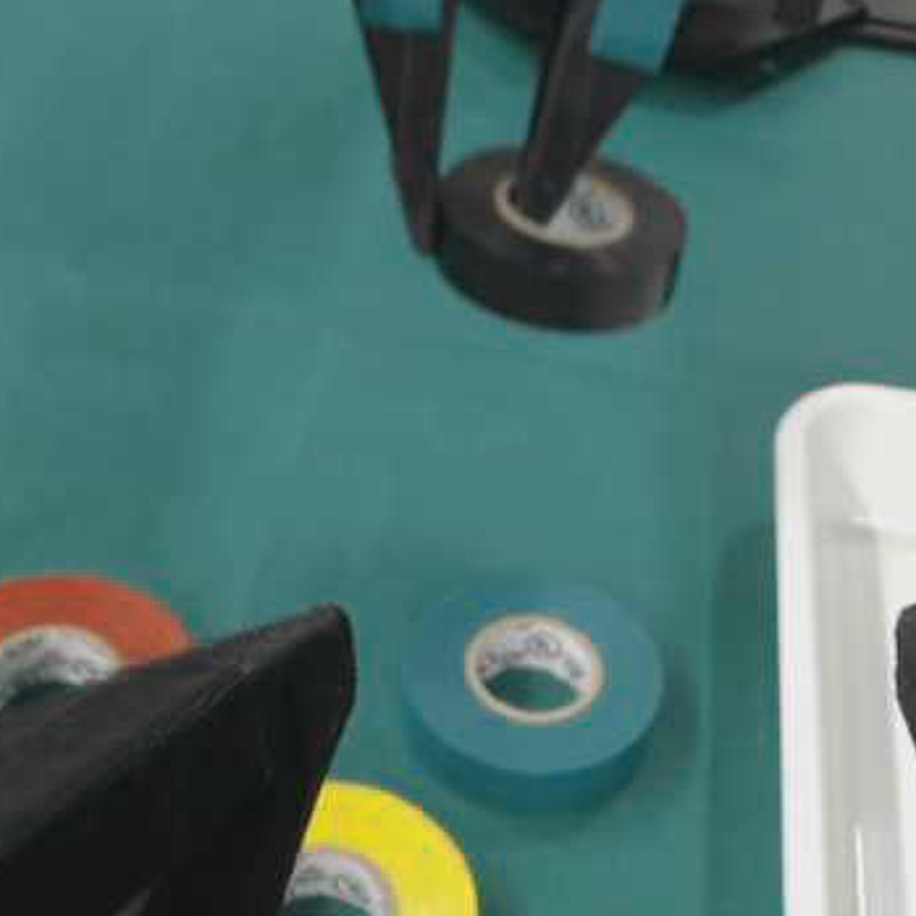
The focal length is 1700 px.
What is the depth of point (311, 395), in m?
0.537
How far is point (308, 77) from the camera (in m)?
0.661
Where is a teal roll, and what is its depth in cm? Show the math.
Pixel: (531, 678)
Opposite edges: (405, 694), (660, 694)
Size in the image = 660 - 405 = 255 px
True size ~ 6.7 cm
Depth = focal length * true size / size in the image = 1700 * 6.7 / 255 = 44.7 cm
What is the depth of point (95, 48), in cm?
64.9
